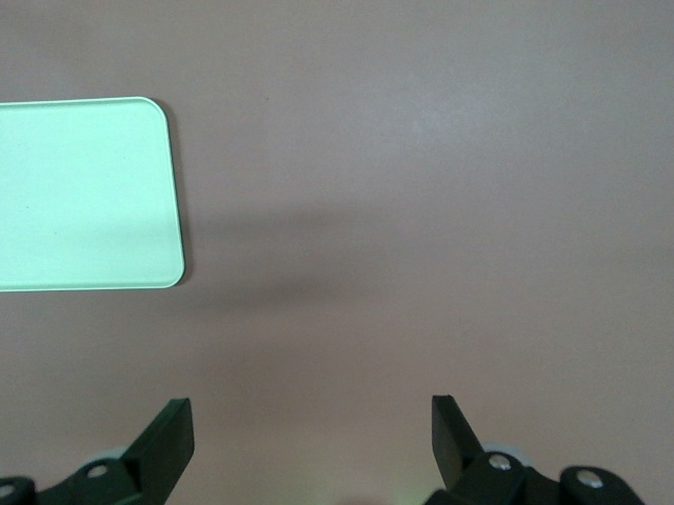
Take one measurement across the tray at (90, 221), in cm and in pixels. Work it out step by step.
Actual size ≈ 26.9 cm
Edge pixels: (88, 100), (92, 288)
Size in the image = √((92 − 88)² + (288 − 100)²) = 188 px
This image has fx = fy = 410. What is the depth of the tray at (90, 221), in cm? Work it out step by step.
Depth = focal length × actual size ÷ size in the image = 410 × 26.9 ÷ 188 = 58.7 cm
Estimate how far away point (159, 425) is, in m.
0.126
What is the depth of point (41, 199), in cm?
57.9
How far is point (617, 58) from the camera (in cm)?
50.3
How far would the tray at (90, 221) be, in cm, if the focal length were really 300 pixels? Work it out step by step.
Depth = focal length × actual size ÷ size in the image = 300 × 26.9 ÷ 188 = 42.9 cm
